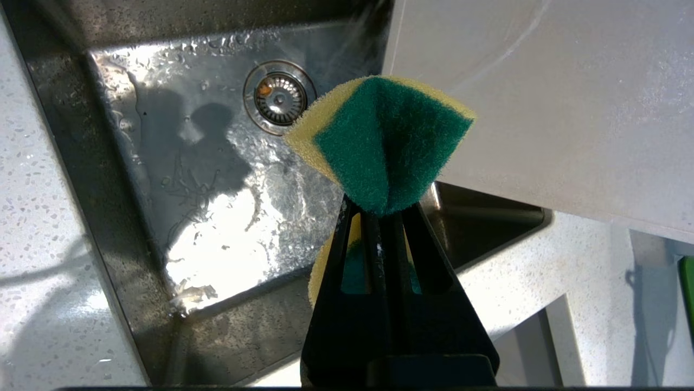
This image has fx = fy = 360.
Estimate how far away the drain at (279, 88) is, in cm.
59.3
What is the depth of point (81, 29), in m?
0.416
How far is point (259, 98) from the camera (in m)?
0.545
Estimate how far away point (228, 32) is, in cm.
52.6
